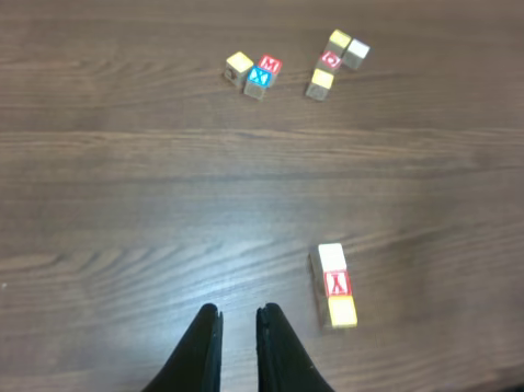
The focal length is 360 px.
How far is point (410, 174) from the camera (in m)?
0.528
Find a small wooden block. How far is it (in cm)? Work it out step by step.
Pixel: (238, 64)
Edges: (230, 80), (244, 54)
Span in pixels = sqrt((244 - 230)**2 + (80 - 54)**2) = 30 px
Actual span ~ 4.3 cm
Distance from the camera = focal length * actual span / span in pixels = 360 * 4.3 / 30 = 51.6 cm
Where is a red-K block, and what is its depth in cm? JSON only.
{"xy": [270, 64], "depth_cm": 53.0}
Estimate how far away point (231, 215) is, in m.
0.449
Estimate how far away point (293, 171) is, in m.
0.493
